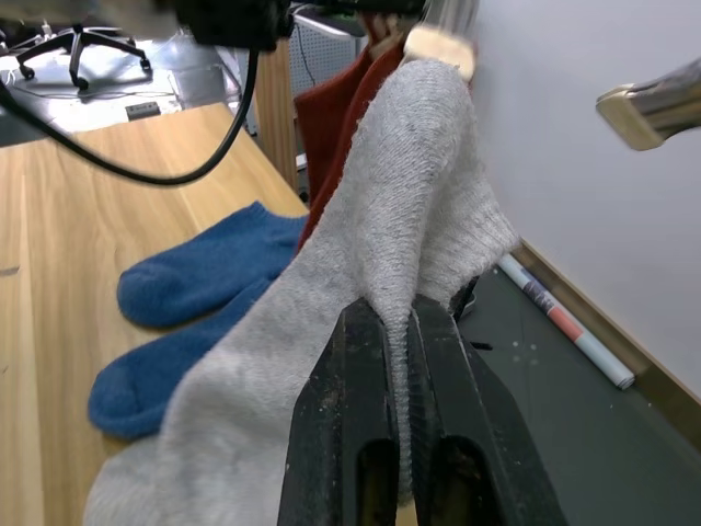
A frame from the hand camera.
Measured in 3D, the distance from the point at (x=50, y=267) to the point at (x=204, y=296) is 6.1 inches.
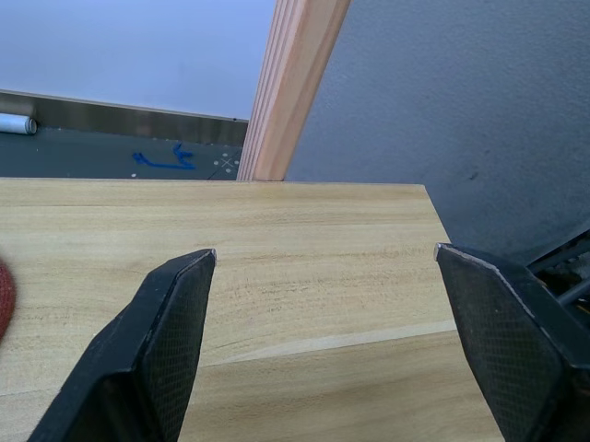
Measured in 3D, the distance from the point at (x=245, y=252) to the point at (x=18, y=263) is 4.4 inches.
